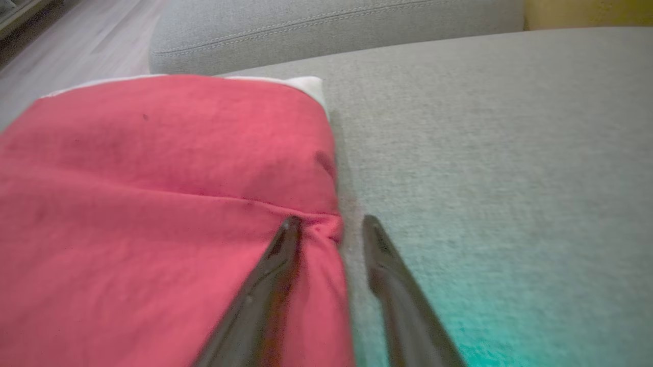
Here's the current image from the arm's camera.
Of point x=268, y=42 and point x=595, y=158, which sits deeper in the scene?
A. point x=595, y=158
B. point x=268, y=42
B
Is point x=372, y=21 nearer the camera than point x=380, y=62, or is it the reverse?
A. point x=372, y=21
B. point x=380, y=62
B
How far from the camera would you say point x=66, y=75 is?
A. 80 cm
B. 167 cm
C. 115 cm
C
Check whether the distance from the camera to point x=540, y=253 is below 16 cm.
A. Yes
B. No
A
I'd like the distance from the camera to point x=378, y=82.
A. 9 cm
B. 16 cm
B
So how far is point x=540, y=253 from point x=66, y=75?
A. 183 cm
B. 91 cm
C. 368 cm
D. 46 cm
A
Length of the straight line joining point x=372, y=21 and point x=380, y=62?
A. 29 cm
B. 19 cm
B
